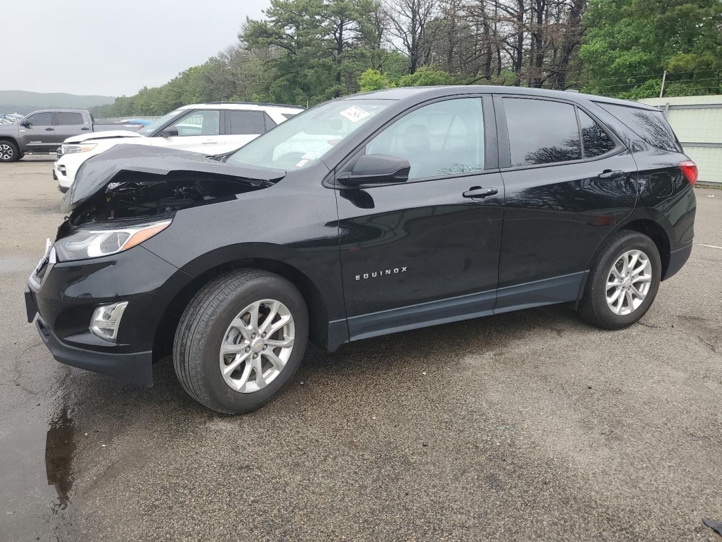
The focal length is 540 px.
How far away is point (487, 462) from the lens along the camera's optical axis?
2.46m

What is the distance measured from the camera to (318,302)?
9.46 feet

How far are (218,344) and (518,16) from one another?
35.0 metres

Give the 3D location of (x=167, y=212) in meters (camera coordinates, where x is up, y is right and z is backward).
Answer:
(0.28, -0.93, -2.58)

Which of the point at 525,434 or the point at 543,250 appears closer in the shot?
the point at 525,434

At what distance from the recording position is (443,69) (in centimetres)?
3944

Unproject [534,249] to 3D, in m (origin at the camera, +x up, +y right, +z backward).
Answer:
(0.14, 1.13, -3.49)

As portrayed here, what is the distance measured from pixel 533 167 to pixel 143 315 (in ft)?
8.19

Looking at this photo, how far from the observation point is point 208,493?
2.25 meters

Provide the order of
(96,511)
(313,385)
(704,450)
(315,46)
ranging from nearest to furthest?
1. (96,511)
2. (704,450)
3. (313,385)
4. (315,46)

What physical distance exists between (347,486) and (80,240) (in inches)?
66.3

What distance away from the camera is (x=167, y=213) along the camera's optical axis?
8.40ft

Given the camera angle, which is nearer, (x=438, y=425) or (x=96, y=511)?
(x=96, y=511)

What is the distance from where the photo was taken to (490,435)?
2.67 m

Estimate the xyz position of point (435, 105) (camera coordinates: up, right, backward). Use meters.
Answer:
(0.99, 0.45, -3.23)

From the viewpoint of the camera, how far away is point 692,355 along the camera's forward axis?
11.9 ft

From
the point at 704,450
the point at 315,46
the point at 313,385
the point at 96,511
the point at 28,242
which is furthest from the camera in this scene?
the point at 315,46

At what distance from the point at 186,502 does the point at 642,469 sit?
1993 millimetres

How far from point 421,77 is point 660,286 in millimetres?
32390

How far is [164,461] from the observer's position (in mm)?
2443

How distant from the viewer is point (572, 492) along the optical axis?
2.27 metres

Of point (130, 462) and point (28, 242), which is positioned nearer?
point (130, 462)

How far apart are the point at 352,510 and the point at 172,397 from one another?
1341mm
